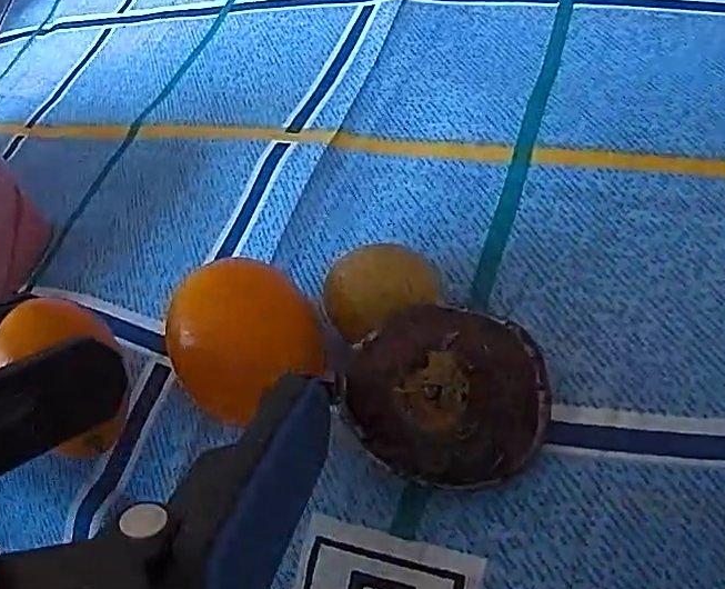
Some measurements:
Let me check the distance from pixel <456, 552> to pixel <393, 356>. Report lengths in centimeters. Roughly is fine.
4 centimeters
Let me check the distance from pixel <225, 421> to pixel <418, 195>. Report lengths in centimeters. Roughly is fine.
8 centimeters
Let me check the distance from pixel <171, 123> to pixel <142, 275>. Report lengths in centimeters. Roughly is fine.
7 centimeters
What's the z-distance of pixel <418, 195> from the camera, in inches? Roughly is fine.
7 inches
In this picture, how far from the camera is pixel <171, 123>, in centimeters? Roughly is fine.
25 centimeters
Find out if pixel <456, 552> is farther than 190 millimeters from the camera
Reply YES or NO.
NO
